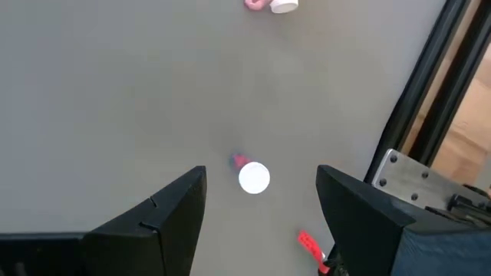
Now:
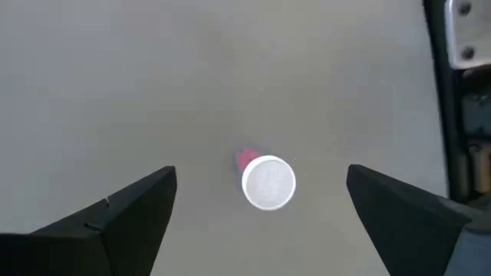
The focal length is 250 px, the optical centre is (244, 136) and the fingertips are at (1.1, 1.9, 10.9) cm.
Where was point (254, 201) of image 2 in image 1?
[244, 188]
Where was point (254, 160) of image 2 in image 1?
[248, 164]
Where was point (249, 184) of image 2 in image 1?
[242, 177]
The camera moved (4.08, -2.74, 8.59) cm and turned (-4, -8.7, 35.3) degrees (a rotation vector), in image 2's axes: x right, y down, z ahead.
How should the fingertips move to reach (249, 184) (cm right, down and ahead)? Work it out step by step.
Same point in image 1: (242, 177)
Lens distortion: small
Corrected for the turn = (242, 177) rotated by (4, 8.7, -35.3) degrees = (297, 143)
Disparity in x = 297 - 249 = 48 px
Pixels from centre = 297 - 244 = 53 px
Depth = (focal length · move right - pixels from centre · move ahead) / disparity = (250 · 4.08 - 53 · 8.59) / 48 = (1020 - 455.27) / 48 = 564.73 / 48 = 11.8 cm
Right of the camera = (x - centre x) · depth / focal length = (249 - 244) · 11.8 / 250 = 0.2 cm
Down from the camera = (y - centre y) · depth / focal length = (184 - 136) · 11.8 / 250 = 2.3 cm
Offset = (right, down, depth) - fingertips = (0.2, 2.3, 11.8) - (1.1, 1.9, 10.9) = (-0.9, 0.4, 0.9) cm
Would closing now pinch that exact spot? maybe
